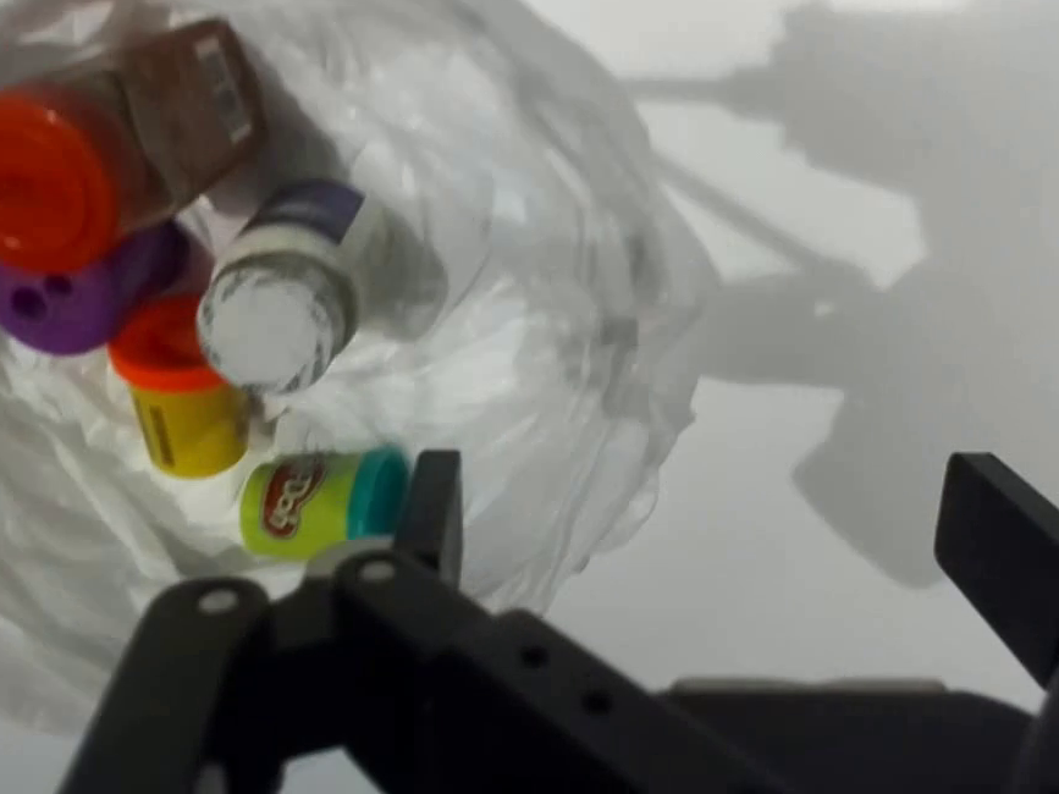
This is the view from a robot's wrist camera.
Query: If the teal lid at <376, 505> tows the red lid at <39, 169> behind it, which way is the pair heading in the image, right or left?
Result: right
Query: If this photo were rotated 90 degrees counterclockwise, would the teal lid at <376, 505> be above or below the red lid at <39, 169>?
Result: above
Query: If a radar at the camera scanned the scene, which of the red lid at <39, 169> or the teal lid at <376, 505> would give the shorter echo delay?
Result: the red lid
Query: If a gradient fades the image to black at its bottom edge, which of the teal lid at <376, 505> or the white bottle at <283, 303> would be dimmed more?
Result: the teal lid
